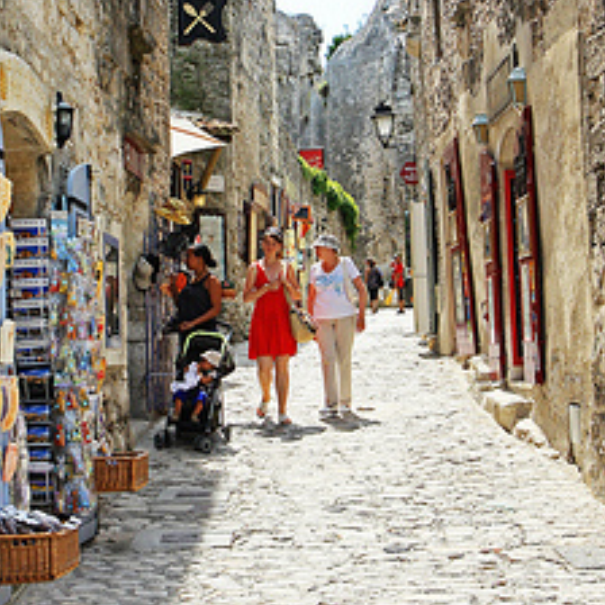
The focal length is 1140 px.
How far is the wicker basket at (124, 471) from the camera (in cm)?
607.8
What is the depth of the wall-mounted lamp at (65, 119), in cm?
617.6
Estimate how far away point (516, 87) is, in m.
7.744
